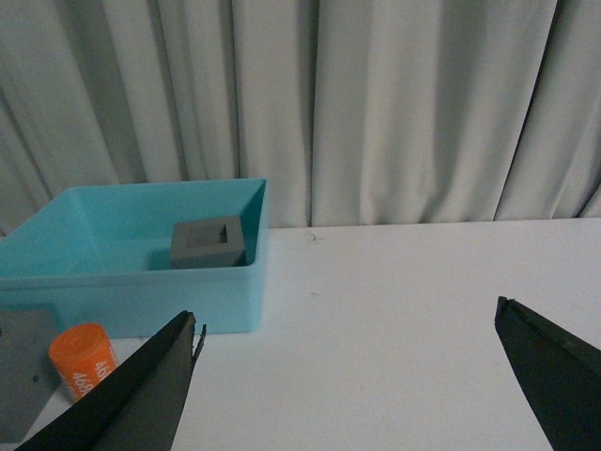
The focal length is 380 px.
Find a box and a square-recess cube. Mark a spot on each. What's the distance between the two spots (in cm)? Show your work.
Box: pixel (88, 258), depth ≈ 59.5 cm
Square-recess cube: pixel (205, 243), depth ≈ 49.0 cm
Offset in the image plane ≈ 21.6 cm
Depth offset = 59.5 − 49.0 = 10.5 cm
Distance = √(offset in the image plane² + depth offset²) = √(21.6² + 10.5²) = 24.0 cm
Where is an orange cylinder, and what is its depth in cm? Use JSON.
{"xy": [82, 356], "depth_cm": 32.3}
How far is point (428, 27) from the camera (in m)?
0.489
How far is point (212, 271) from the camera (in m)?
0.389
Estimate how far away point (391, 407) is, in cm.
36.4
